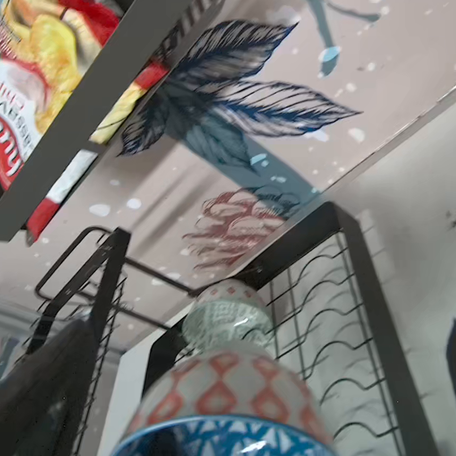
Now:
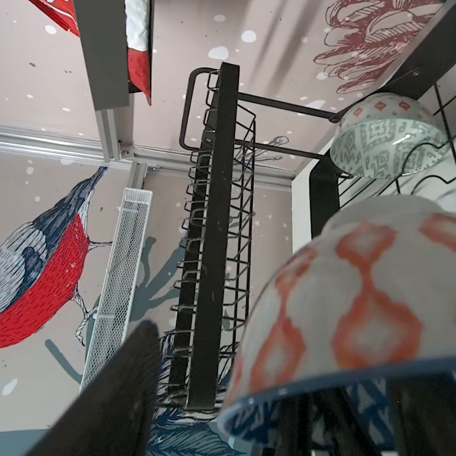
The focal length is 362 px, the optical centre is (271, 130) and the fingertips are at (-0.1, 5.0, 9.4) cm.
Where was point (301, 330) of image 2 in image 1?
[182, 397]
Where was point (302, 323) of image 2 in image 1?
[183, 393]
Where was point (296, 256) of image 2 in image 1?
[186, 361]
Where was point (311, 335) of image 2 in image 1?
[187, 399]
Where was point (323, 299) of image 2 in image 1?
[197, 383]
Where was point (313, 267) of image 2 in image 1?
[196, 367]
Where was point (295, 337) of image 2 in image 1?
[178, 400]
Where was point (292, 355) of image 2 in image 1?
[174, 408]
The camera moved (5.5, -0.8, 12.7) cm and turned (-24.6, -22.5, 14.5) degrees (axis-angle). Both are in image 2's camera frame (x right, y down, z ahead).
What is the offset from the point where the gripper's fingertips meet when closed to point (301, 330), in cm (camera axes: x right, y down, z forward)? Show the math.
Match in image 1: (182, 397)
Lens distortion: small, but non-square pixels can throw off triangulation
Depth by eye ≈ 7.8 cm
Right of the camera ≈ 0.6 cm
Down from the camera ≈ 4.0 cm
Offset = (right, down, depth) - fingertips = (0.6, 4.0, 7.8) - (-0.1, 5.0, 9.4) = (0.7, -1.0, -1.6) cm
Would closing now pinch that exact spot? maybe
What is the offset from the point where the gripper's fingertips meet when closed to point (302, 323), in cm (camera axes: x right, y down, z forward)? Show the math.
Match in image 1: (183, 393)
Lens distortion: small, but non-square pixels can throw off triangulation
Depth by eye ≈ 7.8 cm
Right of the camera ≈ 0.7 cm
Down from the camera ≈ 3.9 cm
Offset = (right, down, depth) - fingertips = (0.7, 3.9, 7.8) - (-0.1, 5.0, 9.4) = (0.8, -1.1, -1.6) cm
Would closing now pinch that exact spot? maybe
